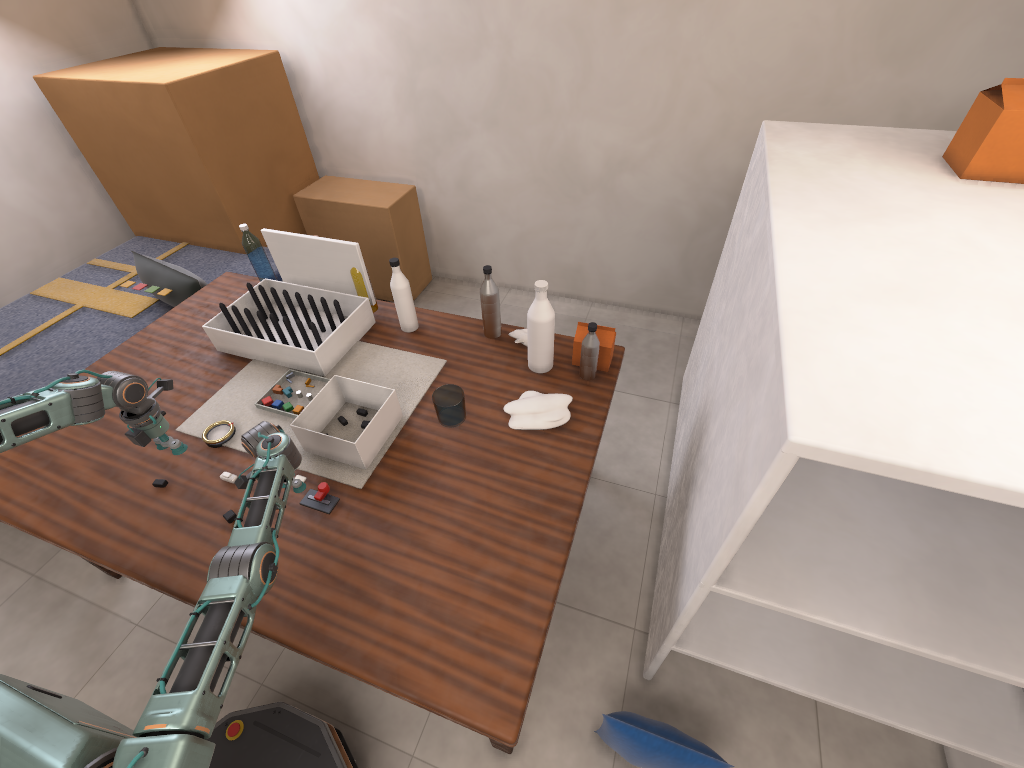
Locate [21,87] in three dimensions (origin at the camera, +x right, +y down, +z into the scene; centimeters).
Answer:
(-260.7, -157.6, 246.0)

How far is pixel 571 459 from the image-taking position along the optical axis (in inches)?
53.58

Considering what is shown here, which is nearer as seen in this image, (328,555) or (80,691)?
(328,555)

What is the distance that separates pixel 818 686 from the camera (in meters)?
1.243

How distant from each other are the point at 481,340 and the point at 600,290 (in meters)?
1.583

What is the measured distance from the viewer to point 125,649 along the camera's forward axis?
1.723m

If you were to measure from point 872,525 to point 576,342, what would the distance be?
0.928 metres

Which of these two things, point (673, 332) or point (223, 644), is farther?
point (673, 332)

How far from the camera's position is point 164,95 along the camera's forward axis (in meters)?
2.200

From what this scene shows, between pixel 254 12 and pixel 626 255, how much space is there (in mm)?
2556

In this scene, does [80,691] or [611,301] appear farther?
[611,301]

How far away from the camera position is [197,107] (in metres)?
2.317

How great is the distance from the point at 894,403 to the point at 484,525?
0.902m

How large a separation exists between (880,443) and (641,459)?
5.303 ft

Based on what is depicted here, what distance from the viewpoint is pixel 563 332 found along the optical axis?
296.4cm

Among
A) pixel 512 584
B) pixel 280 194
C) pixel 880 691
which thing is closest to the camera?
pixel 512 584

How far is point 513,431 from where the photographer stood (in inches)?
56.86

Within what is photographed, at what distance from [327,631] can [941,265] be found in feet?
5.093

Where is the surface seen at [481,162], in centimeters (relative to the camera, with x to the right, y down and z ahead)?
(-18.3, -133.2, 278.3)

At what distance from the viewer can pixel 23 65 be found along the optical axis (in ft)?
8.037

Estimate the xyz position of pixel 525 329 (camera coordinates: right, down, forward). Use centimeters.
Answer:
(5.2, -20.9, 177.1)

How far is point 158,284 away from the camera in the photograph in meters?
2.211

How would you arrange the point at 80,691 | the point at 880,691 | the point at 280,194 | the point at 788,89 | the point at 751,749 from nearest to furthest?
the point at 880,691 → the point at 751,749 → the point at 80,691 → the point at 788,89 → the point at 280,194
